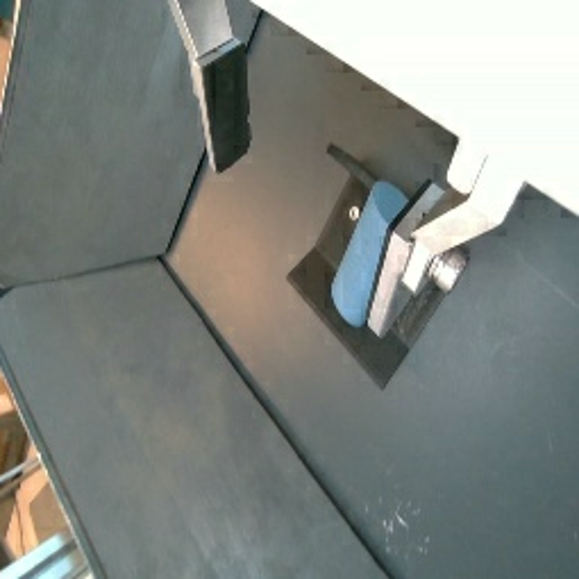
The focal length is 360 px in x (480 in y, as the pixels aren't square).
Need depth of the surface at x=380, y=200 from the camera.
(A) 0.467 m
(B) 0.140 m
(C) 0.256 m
C
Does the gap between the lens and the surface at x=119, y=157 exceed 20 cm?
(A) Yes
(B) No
A
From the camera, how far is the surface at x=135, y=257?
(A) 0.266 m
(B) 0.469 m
B
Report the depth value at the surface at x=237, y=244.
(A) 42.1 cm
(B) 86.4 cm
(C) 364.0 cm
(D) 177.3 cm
A
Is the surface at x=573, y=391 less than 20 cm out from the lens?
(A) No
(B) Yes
A
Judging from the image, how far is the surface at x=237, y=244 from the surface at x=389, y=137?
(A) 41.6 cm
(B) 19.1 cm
B
